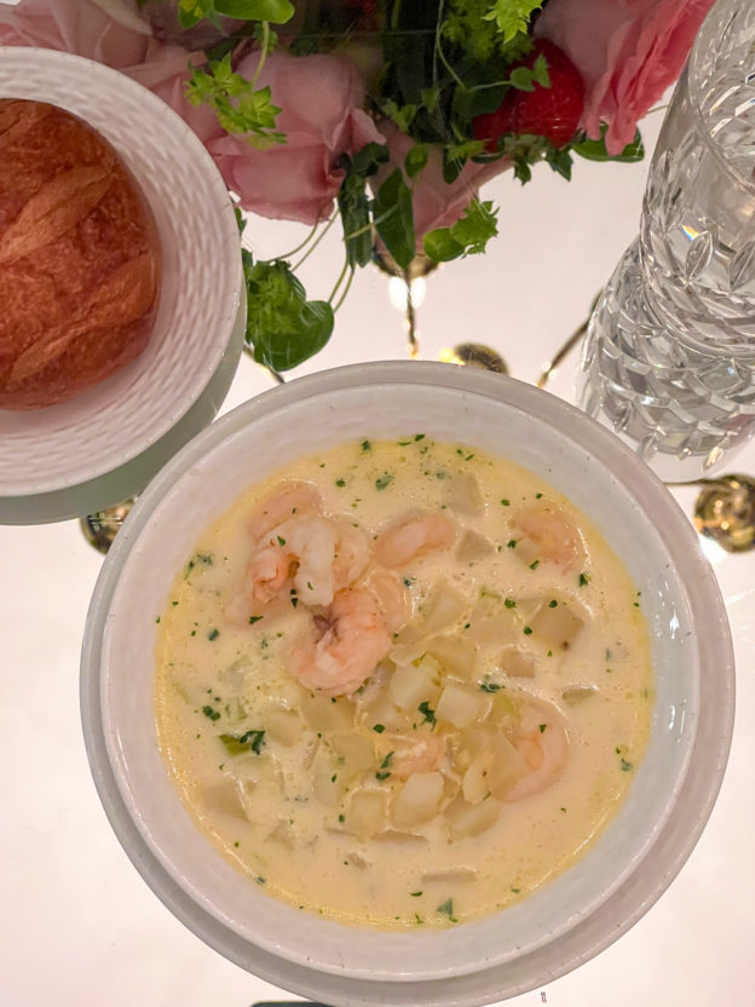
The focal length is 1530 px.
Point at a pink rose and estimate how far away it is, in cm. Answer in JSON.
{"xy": [306, 133], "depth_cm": 43.6}
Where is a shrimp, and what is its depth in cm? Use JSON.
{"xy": [307, 559], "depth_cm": 43.3}
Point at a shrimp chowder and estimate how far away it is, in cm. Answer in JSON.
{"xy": [403, 684], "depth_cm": 43.8}
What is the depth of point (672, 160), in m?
0.430
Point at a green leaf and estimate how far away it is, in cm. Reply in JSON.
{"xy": [282, 316], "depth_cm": 49.3}
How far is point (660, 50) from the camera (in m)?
0.416
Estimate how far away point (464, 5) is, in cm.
42.1
